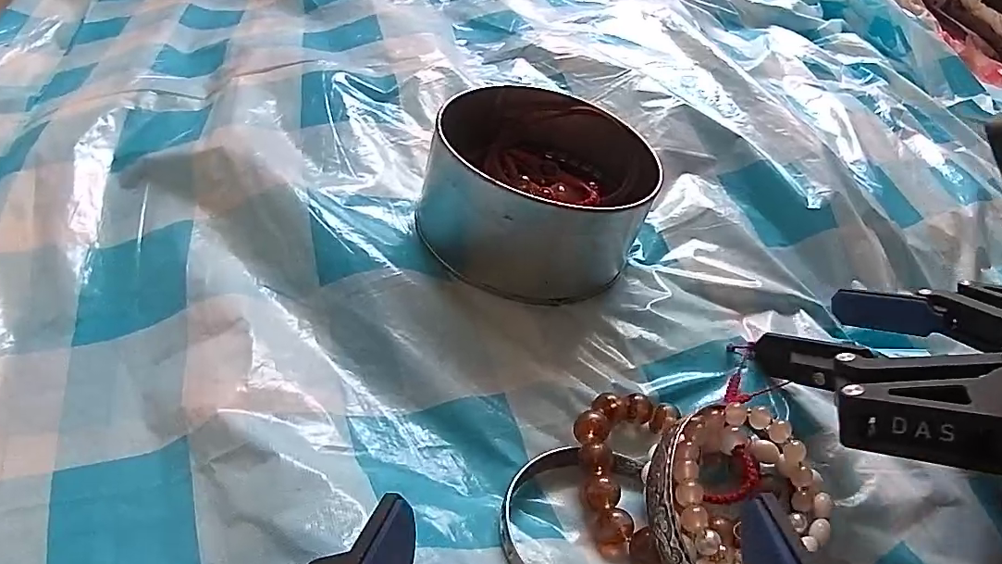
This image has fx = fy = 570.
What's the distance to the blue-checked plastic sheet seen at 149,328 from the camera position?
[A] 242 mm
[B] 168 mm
[B] 168 mm
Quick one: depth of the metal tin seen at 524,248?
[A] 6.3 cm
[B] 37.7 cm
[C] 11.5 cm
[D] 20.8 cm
[D] 20.8 cm
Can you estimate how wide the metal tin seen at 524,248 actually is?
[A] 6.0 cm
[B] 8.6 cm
[B] 8.6 cm
